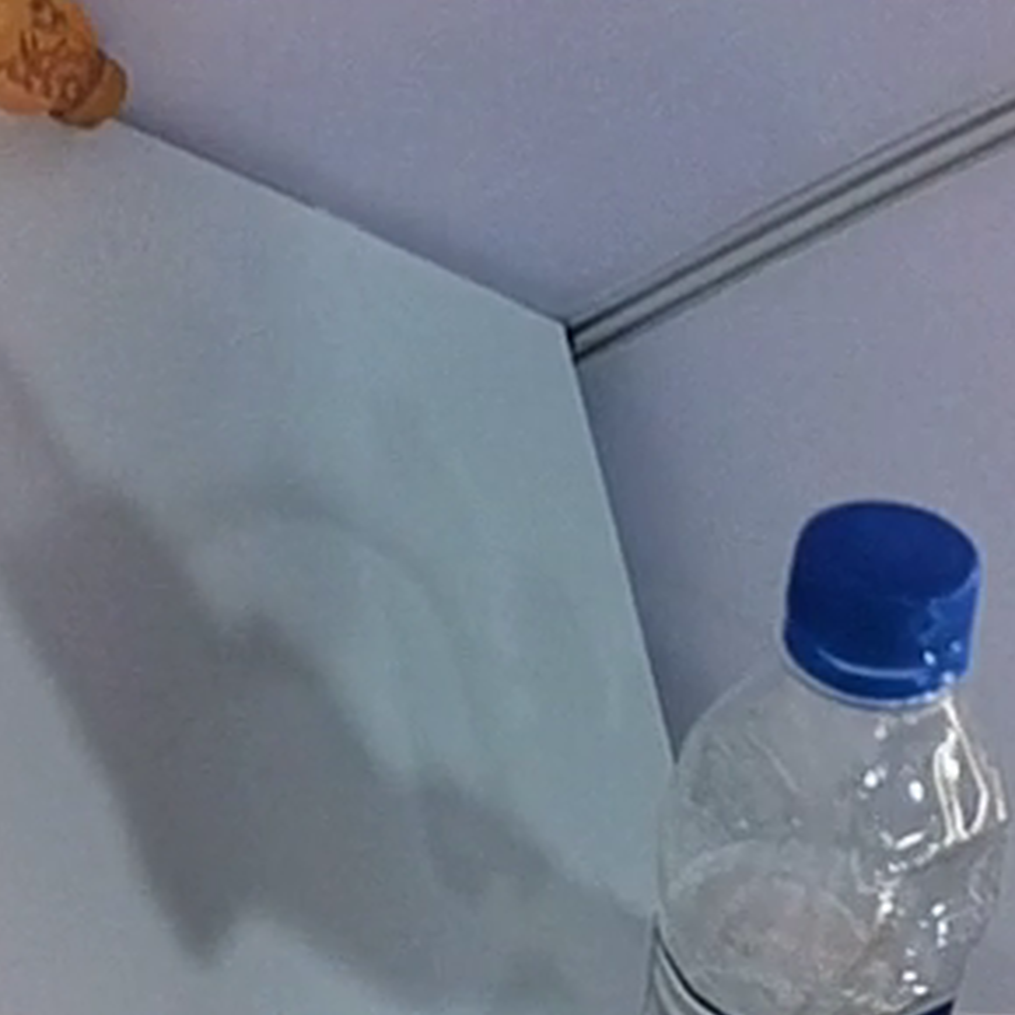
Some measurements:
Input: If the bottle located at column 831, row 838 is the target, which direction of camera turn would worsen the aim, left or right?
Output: Left
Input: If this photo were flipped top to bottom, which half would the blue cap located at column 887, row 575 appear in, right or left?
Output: Right
